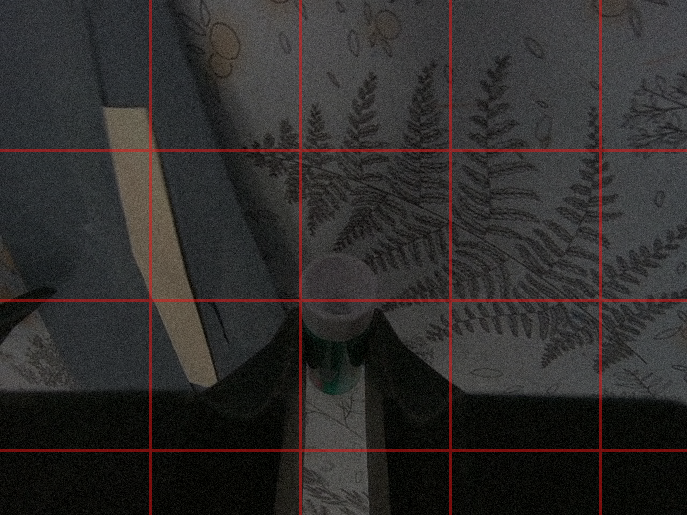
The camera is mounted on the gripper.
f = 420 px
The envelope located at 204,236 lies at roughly 17.6 cm from the camera.
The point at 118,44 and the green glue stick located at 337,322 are 12.2 cm apart.
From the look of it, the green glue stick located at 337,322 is 10.2 cm from the camera.
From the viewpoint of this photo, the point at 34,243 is 20.7 cm away.
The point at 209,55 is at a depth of 13.6 cm.
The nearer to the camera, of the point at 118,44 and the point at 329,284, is the point at 329,284.
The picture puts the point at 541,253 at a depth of 14.1 cm.
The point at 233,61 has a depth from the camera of 13.5 cm.
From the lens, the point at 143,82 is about 14.6 cm away.
